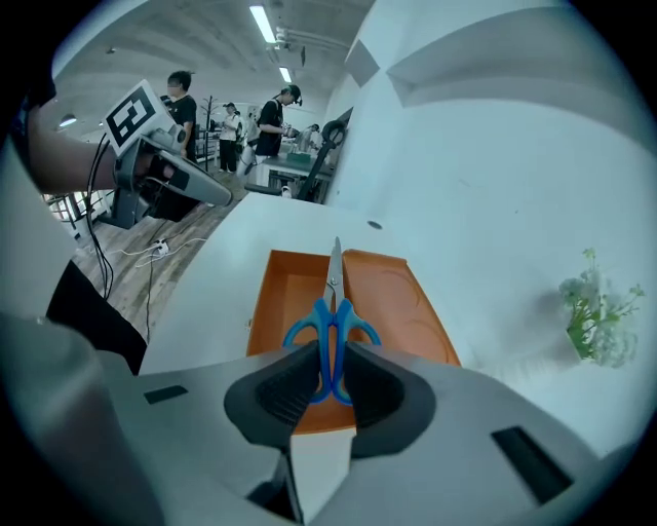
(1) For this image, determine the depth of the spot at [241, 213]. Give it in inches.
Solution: Roughly 18 in
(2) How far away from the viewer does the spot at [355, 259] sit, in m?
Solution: Roughly 0.28 m
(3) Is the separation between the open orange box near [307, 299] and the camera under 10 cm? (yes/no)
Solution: No
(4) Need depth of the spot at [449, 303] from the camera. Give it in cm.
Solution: Roughly 37 cm
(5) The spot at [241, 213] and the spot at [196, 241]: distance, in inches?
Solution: Roughly 61 in
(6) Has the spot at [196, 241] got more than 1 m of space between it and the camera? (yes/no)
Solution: Yes
